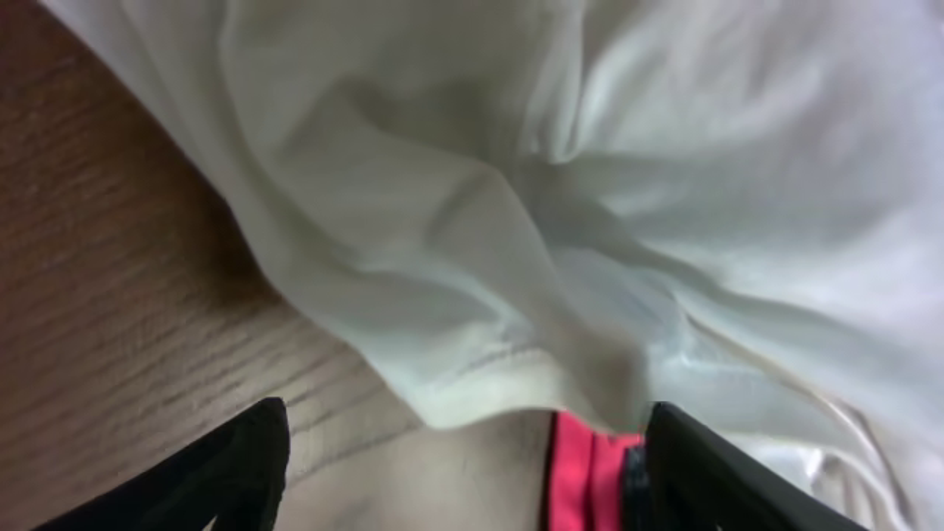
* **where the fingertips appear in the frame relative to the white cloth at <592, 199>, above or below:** Below
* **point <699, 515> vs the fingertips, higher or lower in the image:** Lower
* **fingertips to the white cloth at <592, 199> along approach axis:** 0.059 metres
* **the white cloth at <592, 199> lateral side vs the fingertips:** Right
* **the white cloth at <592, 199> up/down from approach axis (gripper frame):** Up 0.031 metres
